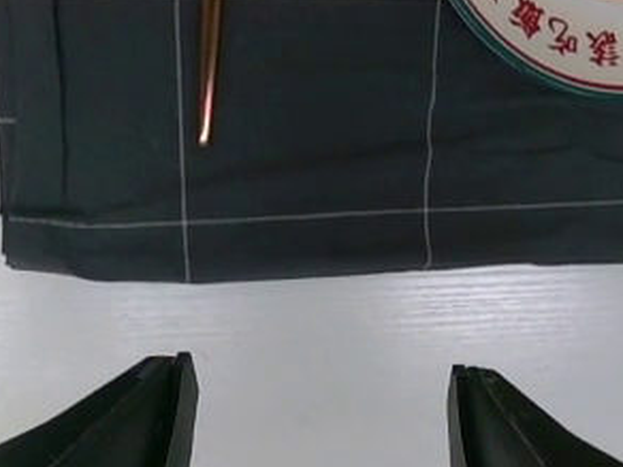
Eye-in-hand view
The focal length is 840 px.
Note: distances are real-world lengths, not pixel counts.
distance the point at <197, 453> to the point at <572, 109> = 22 centimeters
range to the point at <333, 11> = 32 centimeters
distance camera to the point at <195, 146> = 32 centimeters
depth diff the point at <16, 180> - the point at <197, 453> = -6 centimeters
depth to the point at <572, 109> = 35 centimeters
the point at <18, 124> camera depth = 31 centimeters
